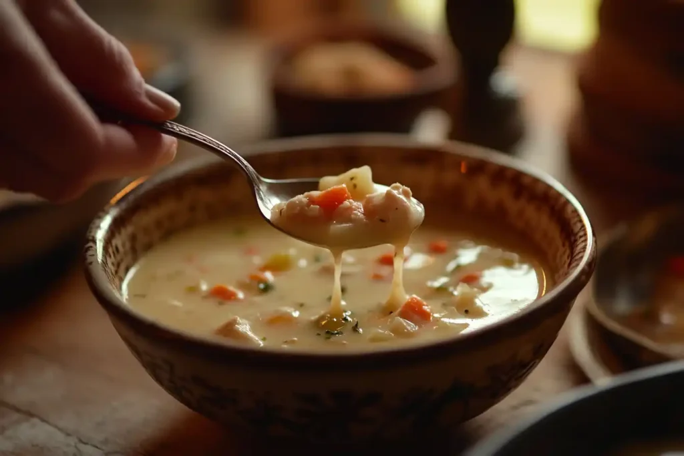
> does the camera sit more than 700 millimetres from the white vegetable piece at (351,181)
No
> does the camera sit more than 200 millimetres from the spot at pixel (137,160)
Yes
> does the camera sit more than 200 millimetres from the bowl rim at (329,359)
Yes
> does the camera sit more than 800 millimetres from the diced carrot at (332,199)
No
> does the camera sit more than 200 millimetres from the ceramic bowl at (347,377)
Yes
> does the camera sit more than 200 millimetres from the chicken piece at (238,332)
Yes
